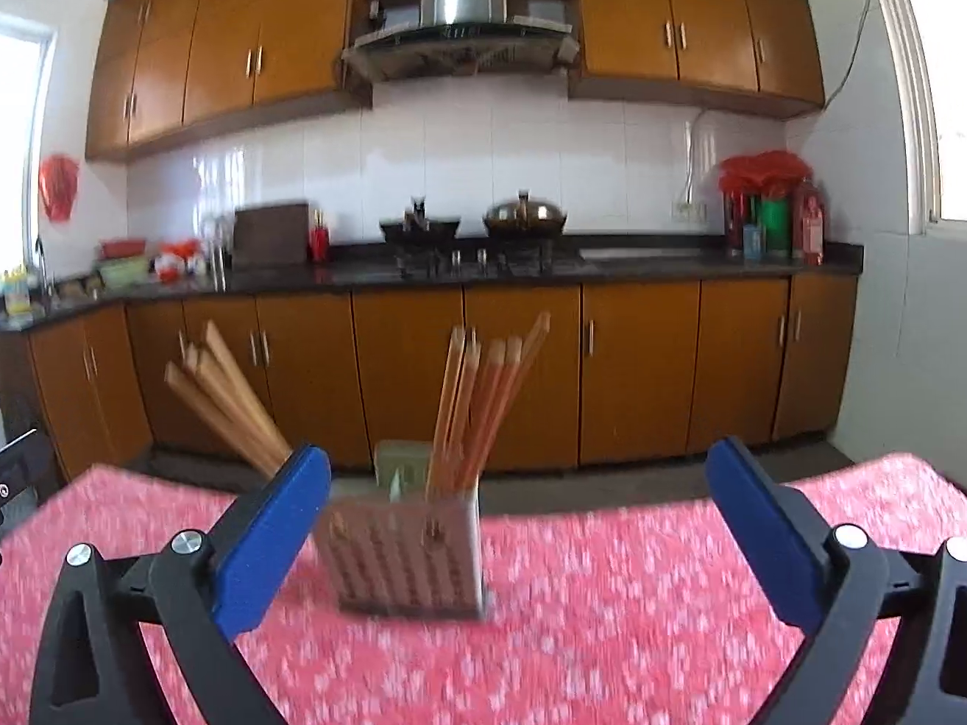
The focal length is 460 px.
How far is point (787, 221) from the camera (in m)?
1.734
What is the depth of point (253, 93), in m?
1.471
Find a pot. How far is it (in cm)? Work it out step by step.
Location: (522, 218)
Endpoints: (486, 214), (564, 214)
Apparent size = 564 - 486 = 78 px
Physical size ~ 28.9 cm
Depth = focal length * physical size / apparent size = 460 * 28.9 / 78 = 170.4 cm
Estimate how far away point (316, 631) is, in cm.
28.2
